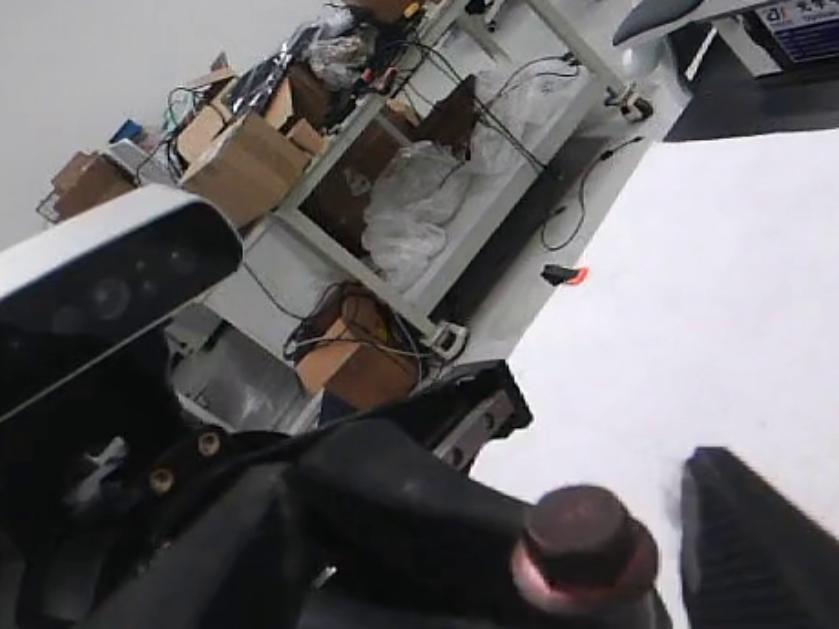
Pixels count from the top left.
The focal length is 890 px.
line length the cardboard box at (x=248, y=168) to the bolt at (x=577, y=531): 83.0 inches.
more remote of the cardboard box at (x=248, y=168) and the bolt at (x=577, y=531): The cardboard box.
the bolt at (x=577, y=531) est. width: 0.6 inches.
